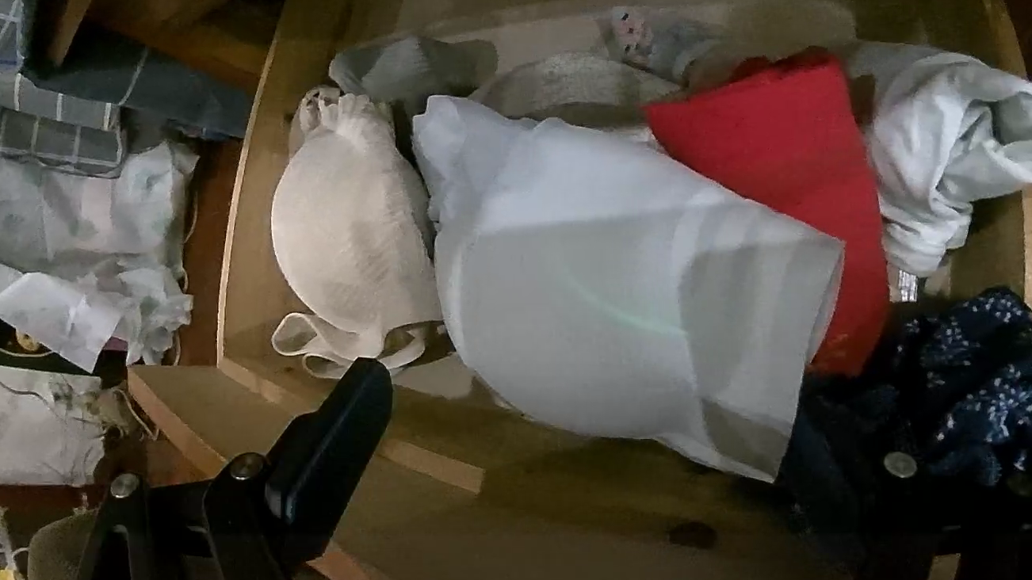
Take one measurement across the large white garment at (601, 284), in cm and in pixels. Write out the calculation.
Real size ≈ 7.4 cm
Endpoints: (558, 426), (644, 147)
Size in the image = √((644 − 558)² + (426 − 147)²) = 292 px
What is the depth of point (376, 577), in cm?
8.6
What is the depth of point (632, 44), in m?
0.20
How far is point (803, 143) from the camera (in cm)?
10.6
